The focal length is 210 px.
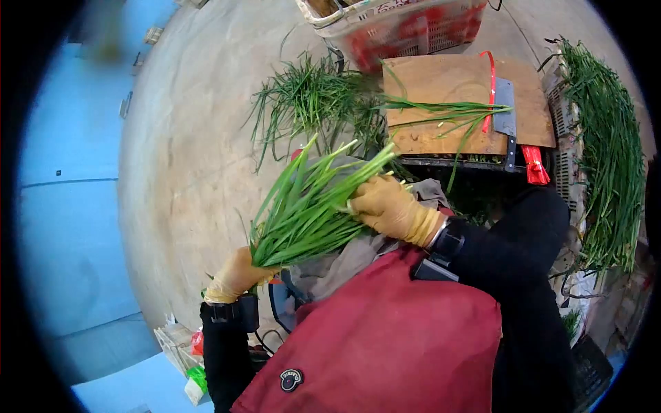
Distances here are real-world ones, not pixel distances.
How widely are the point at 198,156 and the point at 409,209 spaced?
1.348 metres

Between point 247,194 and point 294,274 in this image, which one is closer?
point 294,274

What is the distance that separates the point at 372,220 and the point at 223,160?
109.6cm

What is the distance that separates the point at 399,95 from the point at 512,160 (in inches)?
13.27

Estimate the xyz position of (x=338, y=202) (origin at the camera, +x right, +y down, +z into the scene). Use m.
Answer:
(-0.004, -0.010, 0.334)

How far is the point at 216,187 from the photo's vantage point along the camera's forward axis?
1.122 m

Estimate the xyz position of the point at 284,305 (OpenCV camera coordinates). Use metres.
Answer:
(-0.239, 0.415, 0.817)

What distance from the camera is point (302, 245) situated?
33.8 centimetres

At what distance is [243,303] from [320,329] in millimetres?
158

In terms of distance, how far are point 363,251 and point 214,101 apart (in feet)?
4.290

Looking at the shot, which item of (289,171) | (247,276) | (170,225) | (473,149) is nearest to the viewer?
(247,276)

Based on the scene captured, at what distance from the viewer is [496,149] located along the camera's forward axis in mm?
412

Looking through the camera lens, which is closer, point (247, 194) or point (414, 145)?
point (414, 145)

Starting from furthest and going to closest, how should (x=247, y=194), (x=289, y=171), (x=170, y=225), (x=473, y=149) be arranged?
1. (x=170, y=225)
2. (x=247, y=194)
3. (x=473, y=149)
4. (x=289, y=171)

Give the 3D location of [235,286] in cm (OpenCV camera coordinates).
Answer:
(-17.5, 13.0, 30.3)

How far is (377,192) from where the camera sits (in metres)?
0.312

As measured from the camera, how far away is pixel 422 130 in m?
0.482

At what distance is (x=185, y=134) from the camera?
43.71 inches

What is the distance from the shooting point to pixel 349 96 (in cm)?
77.8

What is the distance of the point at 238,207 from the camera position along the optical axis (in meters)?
1.082

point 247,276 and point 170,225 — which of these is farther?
point 170,225

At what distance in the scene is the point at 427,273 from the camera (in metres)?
0.269

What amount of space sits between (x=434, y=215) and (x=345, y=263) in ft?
0.529
